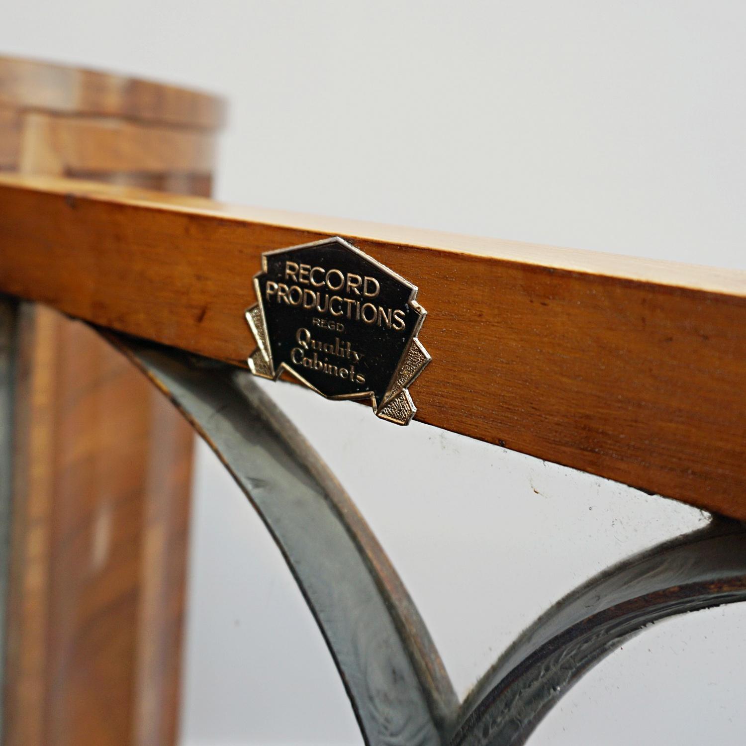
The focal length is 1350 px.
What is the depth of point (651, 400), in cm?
22.3
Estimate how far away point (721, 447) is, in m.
0.217
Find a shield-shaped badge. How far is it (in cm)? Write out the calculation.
Location: (338, 325)
Opposite edges: (262, 267), (412, 380)
Apparent size = sqrt((412 - 262)^2 + (380 - 267)^2) = 188 px
Physical size: about 3.6 cm
Depth = focal length * physical size / apparent size = 1350 * 3.6 / 188 = 25.9 cm
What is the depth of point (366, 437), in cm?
29.0
